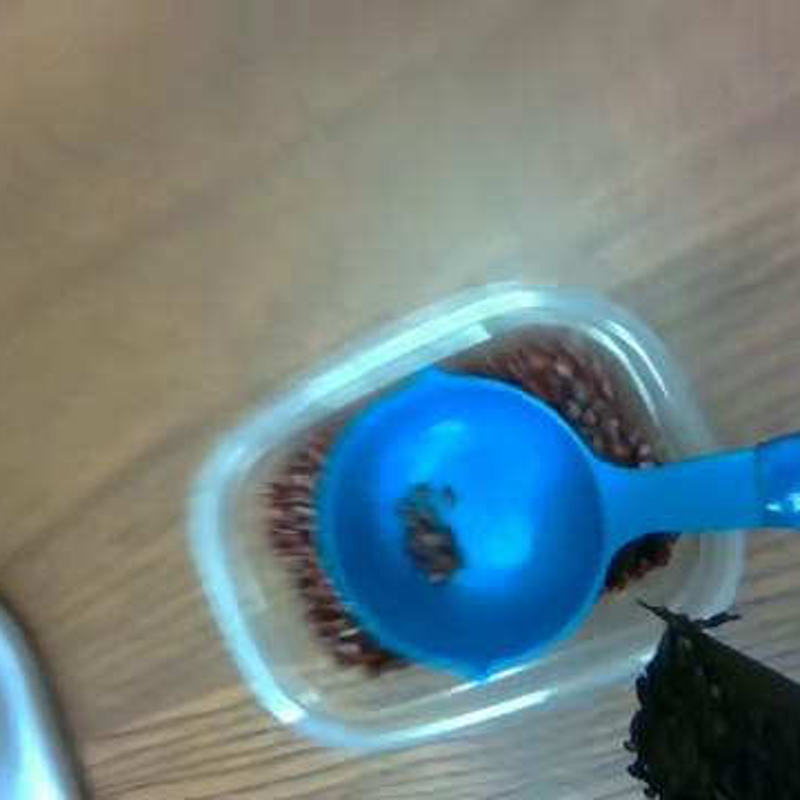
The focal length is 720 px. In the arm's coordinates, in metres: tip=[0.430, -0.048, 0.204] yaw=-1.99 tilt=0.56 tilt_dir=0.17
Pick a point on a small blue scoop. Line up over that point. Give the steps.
Small blue scoop: at (458, 436)
Spot straight below the gripper: (464, 505)
Gap right in the picture ≈ -0.001 m
Gap up in the picture ≈ 0.025 m
Picture right, in the arm's axes = (cos(yaw), sin(yaw)) = (cos(-1.99), sin(-1.99)) = (-0.407, -0.913)
Picture up, in the arm's axes = (-sin(yaw), cos(yaw)) = (0.913, -0.407)
Move = gap right × picture right + gap up × picture up = -0.001 × (-0.407, -0.913) + 0.025 × (0.913, -0.407) = (0.023, -0.009) m
Target = tip + move = (0.430, -0.048) + (0.023, -0.009) = (0.453, -0.057) m
Length of the move = √(0.023² + (-0.009)²) = 0.025 m
Lined up before moving (within 0.02 m)? 0.025 ≥ 0.02, so no
